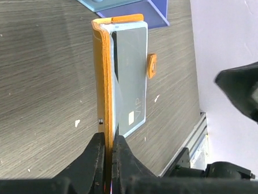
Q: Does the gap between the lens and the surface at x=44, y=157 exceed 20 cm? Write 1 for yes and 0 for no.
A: 1
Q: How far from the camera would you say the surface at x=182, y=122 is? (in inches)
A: 24.8 in
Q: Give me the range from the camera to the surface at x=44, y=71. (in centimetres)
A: 26.0 cm
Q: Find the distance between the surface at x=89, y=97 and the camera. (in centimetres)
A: 32.3 cm
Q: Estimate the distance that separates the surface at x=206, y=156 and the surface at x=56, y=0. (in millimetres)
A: 686 mm
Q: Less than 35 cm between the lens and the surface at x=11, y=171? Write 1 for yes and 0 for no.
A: 1
